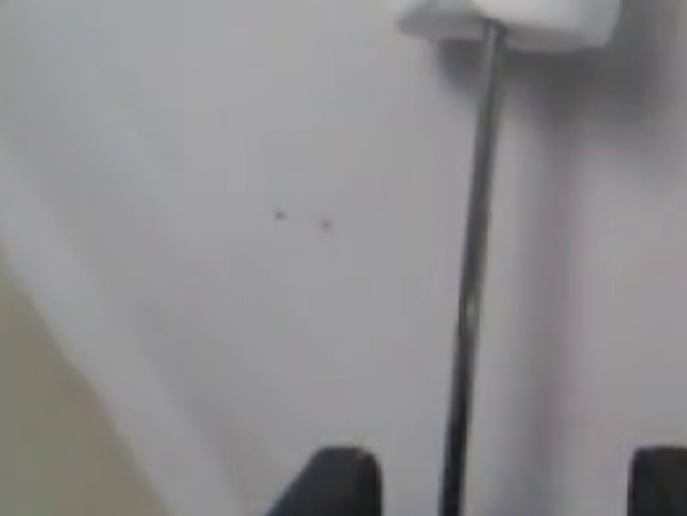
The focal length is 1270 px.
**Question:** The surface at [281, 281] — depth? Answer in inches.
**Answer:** 5 in

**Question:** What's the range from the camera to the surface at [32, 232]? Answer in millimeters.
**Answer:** 143 mm

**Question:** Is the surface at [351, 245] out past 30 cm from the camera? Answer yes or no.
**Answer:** No

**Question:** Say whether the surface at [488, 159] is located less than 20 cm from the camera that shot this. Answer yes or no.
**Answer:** Yes

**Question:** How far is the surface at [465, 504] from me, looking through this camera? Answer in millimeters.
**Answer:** 136 mm

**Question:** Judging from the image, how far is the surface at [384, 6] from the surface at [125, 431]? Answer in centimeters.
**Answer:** 5 cm

